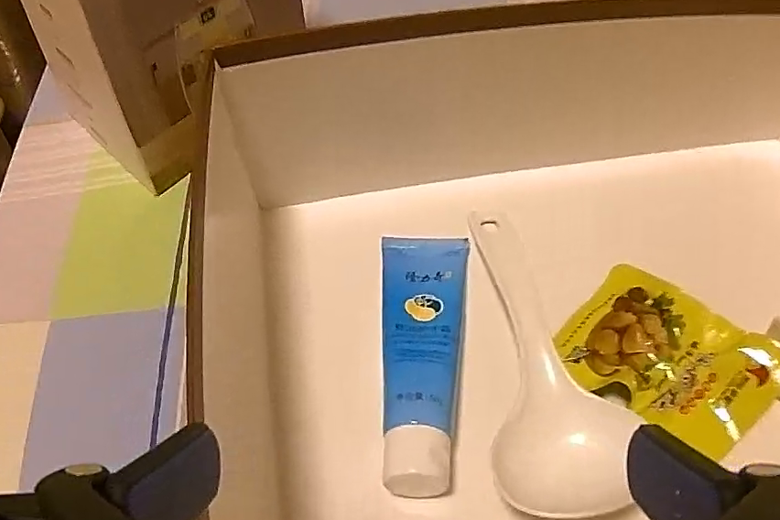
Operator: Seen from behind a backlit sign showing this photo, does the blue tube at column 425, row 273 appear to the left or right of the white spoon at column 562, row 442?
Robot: right
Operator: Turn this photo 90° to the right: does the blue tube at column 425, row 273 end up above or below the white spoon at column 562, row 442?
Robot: above
